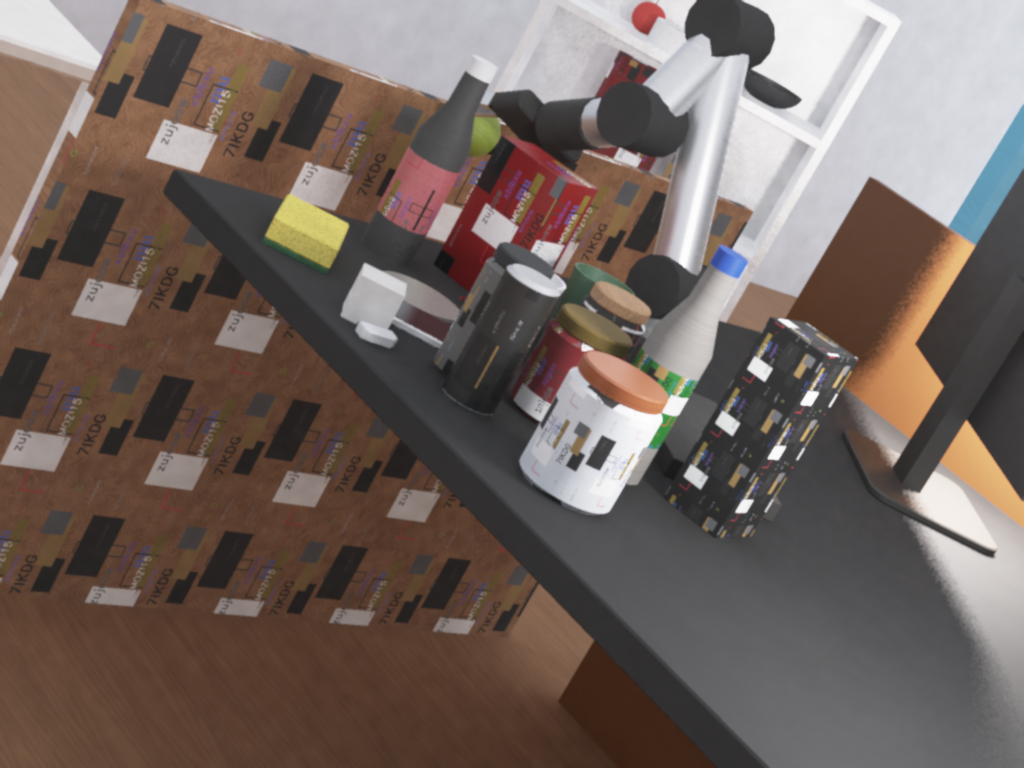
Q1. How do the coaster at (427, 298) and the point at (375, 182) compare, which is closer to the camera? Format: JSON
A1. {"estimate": "coaster at (427, 298)"}

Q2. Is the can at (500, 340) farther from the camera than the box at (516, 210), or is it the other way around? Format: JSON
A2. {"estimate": "box"}

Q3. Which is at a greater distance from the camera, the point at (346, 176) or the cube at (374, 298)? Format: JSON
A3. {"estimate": "point at (346, 176)"}

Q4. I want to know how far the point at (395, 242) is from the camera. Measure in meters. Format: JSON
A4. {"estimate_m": 2.1}

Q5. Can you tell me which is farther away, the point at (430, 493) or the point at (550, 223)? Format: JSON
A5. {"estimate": "point at (430, 493)"}

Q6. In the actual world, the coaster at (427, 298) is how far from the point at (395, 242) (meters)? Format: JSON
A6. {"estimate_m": 0.1}

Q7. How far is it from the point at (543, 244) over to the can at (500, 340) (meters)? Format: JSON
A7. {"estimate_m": 0.4}

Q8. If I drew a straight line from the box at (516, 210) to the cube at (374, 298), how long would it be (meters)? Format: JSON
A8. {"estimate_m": 0.3}

